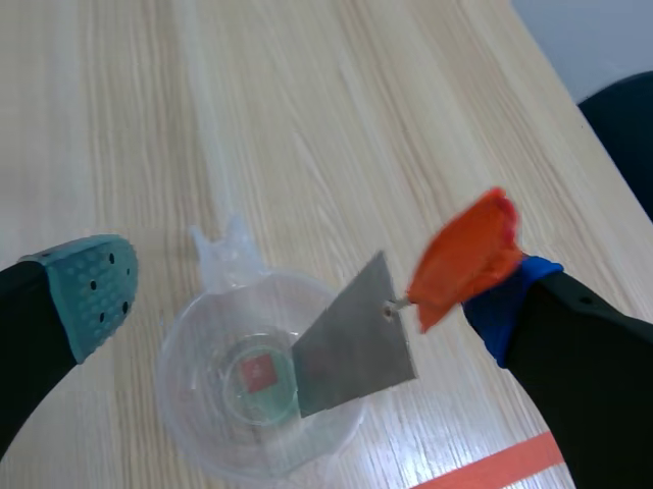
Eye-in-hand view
Q: the spot at pixel (254,396) or the spot at pixel (496,184) nearer to camera
A: Looks like the spot at pixel (254,396).
Q: What's the camera's distance to the spot at pixel (347,247)?
A: Looks like 30.4 cm.
Q: The spot at pixel (60,31) and the spot at pixel (299,460): which one is nearer to the camera?
A: The spot at pixel (299,460), by the look of it.
Q: How far away does the spot at pixel (136,115) sit from the point where this was shot?
A: Its depth is about 31.4 cm.
Q: Find the depth of the spot at pixel (565,260).
A: 34.0 cm or so.
